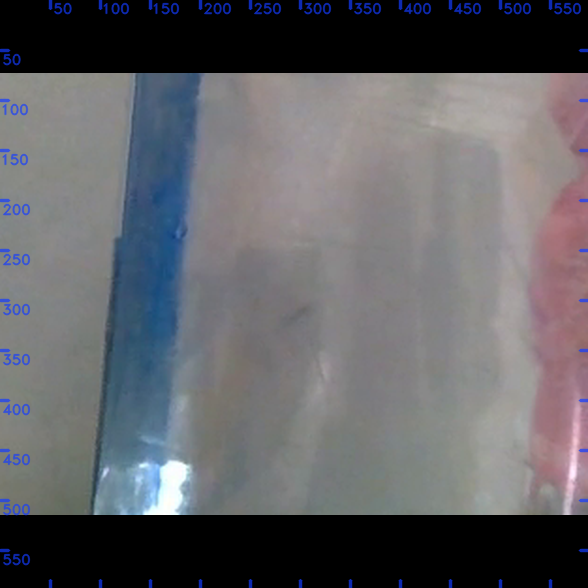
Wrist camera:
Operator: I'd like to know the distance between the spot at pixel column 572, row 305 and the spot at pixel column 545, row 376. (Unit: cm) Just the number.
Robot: 1.3
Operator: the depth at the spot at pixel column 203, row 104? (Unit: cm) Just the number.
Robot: 10.9
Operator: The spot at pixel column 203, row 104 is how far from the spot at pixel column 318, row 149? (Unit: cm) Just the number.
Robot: 1.8
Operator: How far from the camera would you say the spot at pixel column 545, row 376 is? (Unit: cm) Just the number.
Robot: 11.9
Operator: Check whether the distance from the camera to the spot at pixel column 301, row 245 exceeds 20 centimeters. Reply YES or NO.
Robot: NO
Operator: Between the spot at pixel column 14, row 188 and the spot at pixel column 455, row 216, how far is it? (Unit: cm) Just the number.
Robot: 6.7
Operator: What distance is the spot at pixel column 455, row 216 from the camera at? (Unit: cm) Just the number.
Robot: 11.7
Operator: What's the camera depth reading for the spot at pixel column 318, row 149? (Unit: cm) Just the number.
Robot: 11.3
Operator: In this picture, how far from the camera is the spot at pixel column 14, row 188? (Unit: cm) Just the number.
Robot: 10.7
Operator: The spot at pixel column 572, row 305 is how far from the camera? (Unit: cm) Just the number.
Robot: 12.1
